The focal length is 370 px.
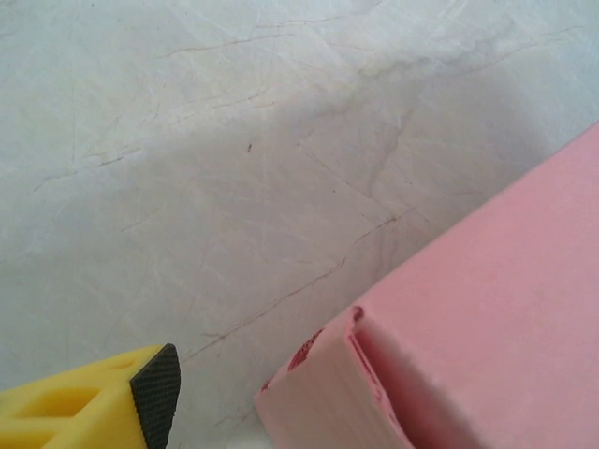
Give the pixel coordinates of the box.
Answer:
(355, 323)

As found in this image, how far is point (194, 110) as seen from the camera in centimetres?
16.0

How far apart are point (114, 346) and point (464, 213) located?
17.3 centimetres

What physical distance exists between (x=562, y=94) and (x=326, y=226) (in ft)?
0.718

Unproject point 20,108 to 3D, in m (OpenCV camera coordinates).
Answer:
(-0.104, -0.045, 0.137)

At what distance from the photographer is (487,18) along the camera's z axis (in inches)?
10.04

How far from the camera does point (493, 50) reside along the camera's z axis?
24.6 cm

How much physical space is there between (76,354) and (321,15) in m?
0.200

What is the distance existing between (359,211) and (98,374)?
0.127 meters

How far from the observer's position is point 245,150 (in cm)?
16.3

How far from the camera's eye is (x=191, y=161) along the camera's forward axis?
0.502ft

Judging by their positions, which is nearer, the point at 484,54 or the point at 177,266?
the point at 177,266

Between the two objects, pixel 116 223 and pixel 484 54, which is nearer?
pixel 116 223

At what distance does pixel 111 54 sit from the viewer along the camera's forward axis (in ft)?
0.512

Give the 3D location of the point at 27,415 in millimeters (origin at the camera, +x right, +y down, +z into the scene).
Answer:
(-45, 32, 62)

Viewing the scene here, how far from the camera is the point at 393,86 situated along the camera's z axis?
0.671ft

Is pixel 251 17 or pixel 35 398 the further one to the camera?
pixel 251 17

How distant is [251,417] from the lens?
131mm
